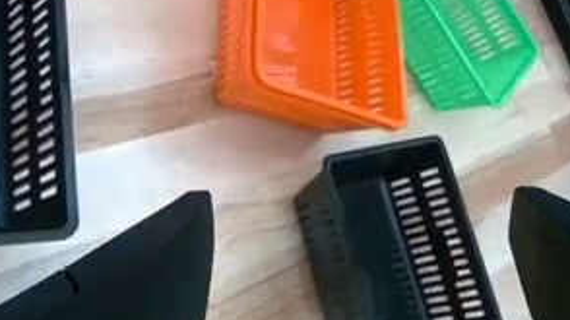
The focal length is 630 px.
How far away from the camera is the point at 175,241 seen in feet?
0.281

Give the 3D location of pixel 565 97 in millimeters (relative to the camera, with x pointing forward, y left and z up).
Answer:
(674, -307, 68)

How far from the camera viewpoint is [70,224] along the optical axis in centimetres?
26.0

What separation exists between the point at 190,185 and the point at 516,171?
34.3 centimetres

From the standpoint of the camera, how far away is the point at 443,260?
0.426 m

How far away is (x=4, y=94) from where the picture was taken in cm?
30.8

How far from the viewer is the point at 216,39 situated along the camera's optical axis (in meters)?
0.400

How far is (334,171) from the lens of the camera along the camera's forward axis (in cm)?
38.5

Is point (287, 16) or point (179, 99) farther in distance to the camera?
point (287, 16)

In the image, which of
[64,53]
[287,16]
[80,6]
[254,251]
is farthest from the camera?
[287,16]

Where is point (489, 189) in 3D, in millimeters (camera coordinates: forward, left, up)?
(542, -177, -25)

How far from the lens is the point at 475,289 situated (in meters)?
0.410

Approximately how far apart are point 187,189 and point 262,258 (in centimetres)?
6.3

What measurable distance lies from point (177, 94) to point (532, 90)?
1.365 ft

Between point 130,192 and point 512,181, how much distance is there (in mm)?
368

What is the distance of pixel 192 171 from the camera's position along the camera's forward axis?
0.365 m

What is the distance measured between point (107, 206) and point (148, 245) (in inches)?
10.10

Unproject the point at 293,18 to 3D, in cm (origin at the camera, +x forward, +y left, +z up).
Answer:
(44.6, -0.6, 10.2)

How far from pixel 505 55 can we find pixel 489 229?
153mm

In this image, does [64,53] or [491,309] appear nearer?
[64,53]

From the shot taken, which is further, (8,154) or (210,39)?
(210,39)

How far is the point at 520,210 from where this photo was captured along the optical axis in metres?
0.103

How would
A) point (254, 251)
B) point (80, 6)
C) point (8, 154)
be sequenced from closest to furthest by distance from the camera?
1. point (8, 154)
2. point (80, 6)
3. point (254, 251)
